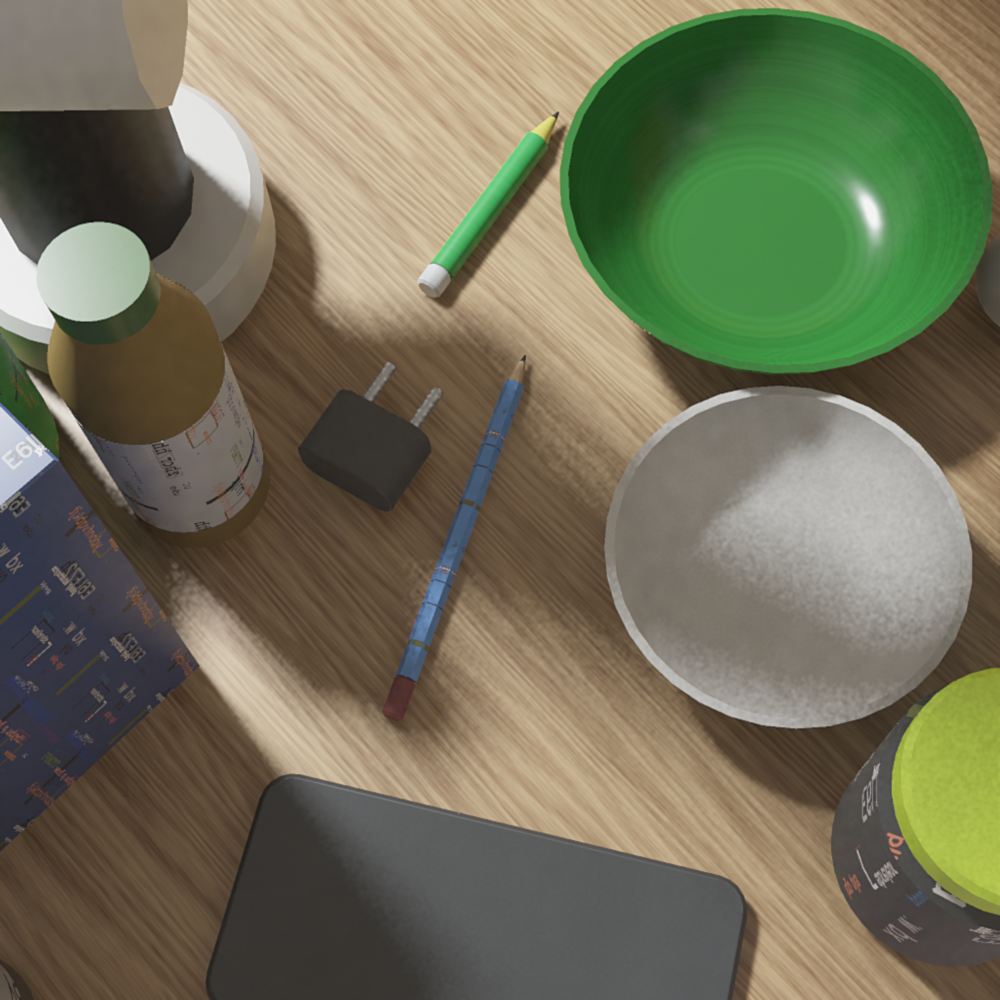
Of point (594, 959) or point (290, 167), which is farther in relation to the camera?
point (290, 167)

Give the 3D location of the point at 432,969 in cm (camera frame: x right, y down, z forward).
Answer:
(-2.0, 14.1, 48.0)

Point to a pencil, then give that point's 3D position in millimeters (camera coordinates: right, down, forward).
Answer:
(454, 546), at (-15, 15, 534)

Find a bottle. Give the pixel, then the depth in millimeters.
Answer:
(151, 388), 446 millimeters

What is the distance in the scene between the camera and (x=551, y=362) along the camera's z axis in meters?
0.567

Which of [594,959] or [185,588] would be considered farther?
[185,588]

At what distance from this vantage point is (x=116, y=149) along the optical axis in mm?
491

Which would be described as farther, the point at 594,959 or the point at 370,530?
the point at 370,530

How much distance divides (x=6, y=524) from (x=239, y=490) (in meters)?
0.150

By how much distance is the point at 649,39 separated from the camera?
1.861ft

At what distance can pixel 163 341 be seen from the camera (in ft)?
1.446

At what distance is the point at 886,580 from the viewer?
52.5cm

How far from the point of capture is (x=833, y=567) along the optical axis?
53.0cm

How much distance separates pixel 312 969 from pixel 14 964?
3.68 inches

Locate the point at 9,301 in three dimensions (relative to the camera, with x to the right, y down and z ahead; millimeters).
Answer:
(-166, -67, 542)

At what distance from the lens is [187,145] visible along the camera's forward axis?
564 millimetres

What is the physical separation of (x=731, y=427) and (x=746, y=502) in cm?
2.7

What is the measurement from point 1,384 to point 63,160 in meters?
0.071

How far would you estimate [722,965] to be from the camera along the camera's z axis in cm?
47.8
